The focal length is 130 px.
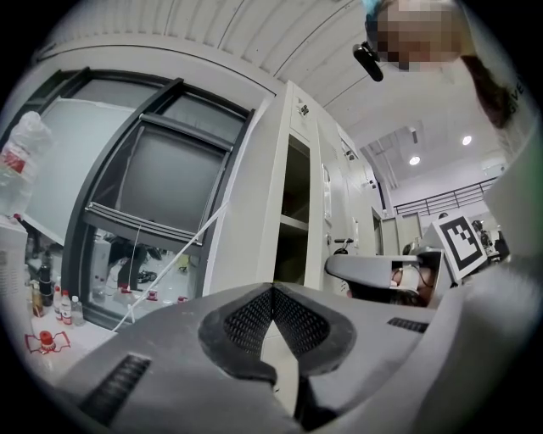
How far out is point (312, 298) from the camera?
7.4cm

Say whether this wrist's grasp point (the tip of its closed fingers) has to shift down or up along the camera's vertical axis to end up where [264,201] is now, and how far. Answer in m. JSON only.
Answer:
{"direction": "up", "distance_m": 0.082}

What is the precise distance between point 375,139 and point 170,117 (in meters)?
2.43

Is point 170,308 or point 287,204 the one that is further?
point 287,204

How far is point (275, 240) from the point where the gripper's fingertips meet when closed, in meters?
0.10

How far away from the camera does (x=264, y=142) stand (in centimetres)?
37.0

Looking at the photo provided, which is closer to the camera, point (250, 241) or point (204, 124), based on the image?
point (250, 241)

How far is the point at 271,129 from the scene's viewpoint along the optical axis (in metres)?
0.35

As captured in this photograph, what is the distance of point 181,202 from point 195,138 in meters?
0.56

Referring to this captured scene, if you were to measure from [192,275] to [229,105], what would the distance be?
174.8cm

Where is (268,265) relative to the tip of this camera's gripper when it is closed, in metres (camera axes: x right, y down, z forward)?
(-0.013, 0.024, 0.084)

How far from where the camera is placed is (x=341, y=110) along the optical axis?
1.29 meters

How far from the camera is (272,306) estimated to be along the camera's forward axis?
3.96 inches

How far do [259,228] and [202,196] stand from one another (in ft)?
2.70

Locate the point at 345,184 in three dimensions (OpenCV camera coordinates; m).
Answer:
(0.274, -0.120, 0.428)

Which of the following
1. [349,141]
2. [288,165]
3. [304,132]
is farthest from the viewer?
[349,141]

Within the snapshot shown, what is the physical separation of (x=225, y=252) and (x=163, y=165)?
2.931 feet

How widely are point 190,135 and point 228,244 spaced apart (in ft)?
3.29

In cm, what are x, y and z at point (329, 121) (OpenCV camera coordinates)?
(30.2, -50.0, 54.4)

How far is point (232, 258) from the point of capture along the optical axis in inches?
12.20

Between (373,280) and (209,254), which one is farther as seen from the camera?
(209,254)

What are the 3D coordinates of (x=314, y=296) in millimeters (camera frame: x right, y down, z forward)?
(30, 56, 79)

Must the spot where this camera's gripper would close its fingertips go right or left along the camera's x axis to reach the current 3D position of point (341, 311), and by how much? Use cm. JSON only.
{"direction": "right", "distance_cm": 3.0}

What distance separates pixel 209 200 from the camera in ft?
2.80

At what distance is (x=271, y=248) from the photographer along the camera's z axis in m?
0.20

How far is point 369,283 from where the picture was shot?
103 mm

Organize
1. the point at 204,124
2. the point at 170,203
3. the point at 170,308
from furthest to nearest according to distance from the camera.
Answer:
the point at 204,124 → the point at 170,203 → the point at 170,308
